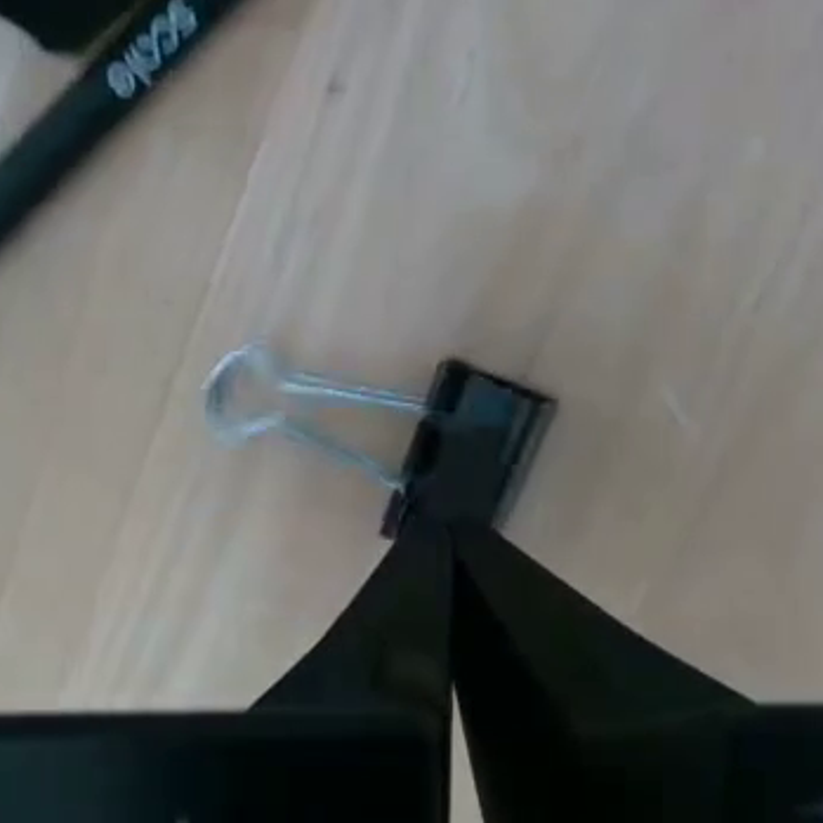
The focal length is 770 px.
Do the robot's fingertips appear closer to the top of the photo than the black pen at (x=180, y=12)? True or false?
false
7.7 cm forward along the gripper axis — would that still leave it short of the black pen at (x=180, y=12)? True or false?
false
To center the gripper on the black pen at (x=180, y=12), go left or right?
left
